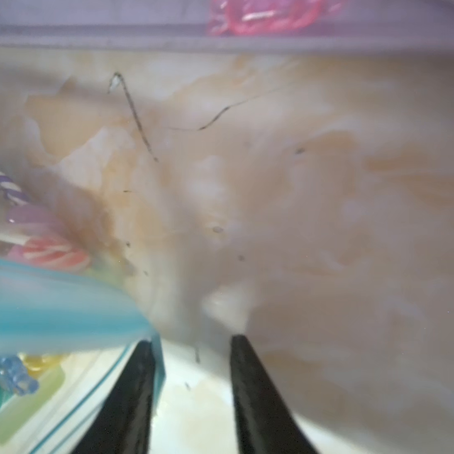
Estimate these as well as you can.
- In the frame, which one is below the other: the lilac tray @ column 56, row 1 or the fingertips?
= the fingertips
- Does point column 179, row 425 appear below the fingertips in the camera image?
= yes
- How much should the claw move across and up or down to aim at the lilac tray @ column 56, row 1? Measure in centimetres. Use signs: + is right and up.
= [-5.5, +10.3]
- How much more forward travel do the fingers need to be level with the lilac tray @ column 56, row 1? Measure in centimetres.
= 6.9
